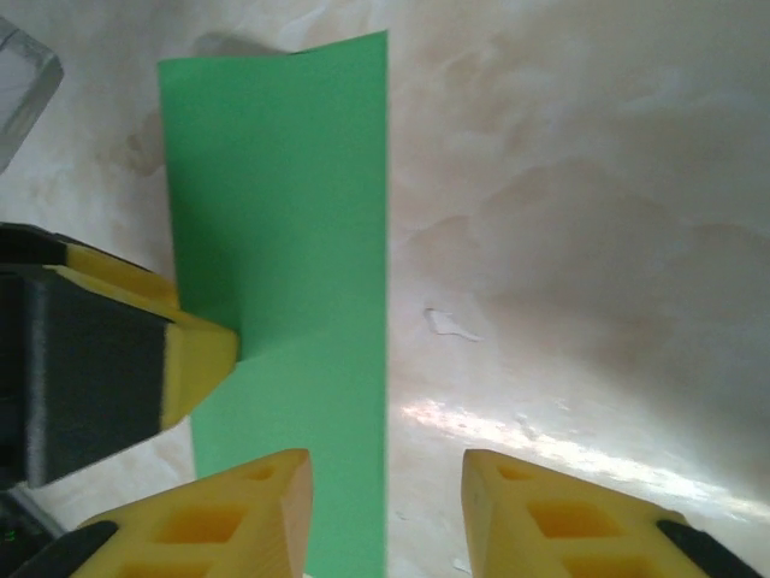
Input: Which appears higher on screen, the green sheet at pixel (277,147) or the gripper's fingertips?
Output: The green sheet at pixel (277,147).
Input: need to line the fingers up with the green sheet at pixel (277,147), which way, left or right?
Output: left
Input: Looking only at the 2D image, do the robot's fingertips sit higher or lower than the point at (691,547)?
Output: Higher.
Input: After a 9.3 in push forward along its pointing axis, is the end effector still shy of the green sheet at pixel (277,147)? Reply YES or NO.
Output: NO.
